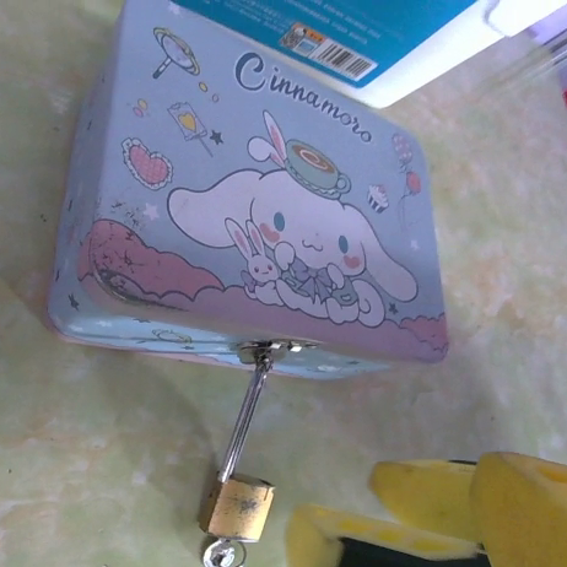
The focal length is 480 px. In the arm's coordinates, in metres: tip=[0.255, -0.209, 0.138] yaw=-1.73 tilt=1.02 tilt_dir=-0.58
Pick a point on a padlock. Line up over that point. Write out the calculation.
Padlock: pixel (237, 507)
Going straight down, the gripper lands at: (60, 462)
Gap right in the picture ≈ 0.075 m
Gap up in the picture ≈ -0.016 m
Picture right, in the arm's axes = (cos(yaw), sin(yaw)) = (cos(-1.73), sin(-1.73)) = (-0.159, -0.987)
Picture up, in the arm's axes = (-sin(yaw), cos(yaw)) = (0.987, -0.159)
Move = gap right × picture right + gap up × picture up = 0.075 × (-0.159, -0.987) + (-0.016) × (0.987, -0.159) = (-0.028, -0.071) m
New position = tip + move = (0.255, -0.209) + (-0.028, -0.071) = (0.227, -0.280) m
Length of the move = √((-0.028)² + (-0.071)²) = 0.076 m
Lined up already (within 0.02 m)? 0.076 ≥ 0.02, so no
